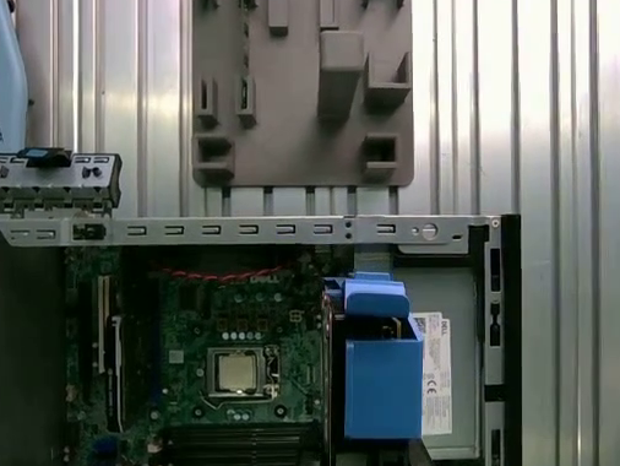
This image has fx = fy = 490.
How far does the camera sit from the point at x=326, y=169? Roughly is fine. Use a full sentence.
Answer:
The camera sees the point at x=326, y=169 at a depth of 0.46 m.
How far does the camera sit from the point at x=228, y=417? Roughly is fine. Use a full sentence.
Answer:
The camera sees the point at x=228, y=417 at a depth of 0.44 m.
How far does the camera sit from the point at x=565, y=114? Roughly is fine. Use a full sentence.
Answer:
The camera sees the point at x=565, y=114 at a depth of 0.47 m.
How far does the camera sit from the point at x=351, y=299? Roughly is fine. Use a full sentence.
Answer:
The camera sees the point at x=351, y=299 at a depth of 0.12 m.
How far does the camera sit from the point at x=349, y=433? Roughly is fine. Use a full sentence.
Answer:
The camera sees the point at x=349, y=433 at a depth of 0.12 m.
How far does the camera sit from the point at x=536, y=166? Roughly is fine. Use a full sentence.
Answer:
The camera sees the point at x=536, y=166 at a depth of 0.46 m.
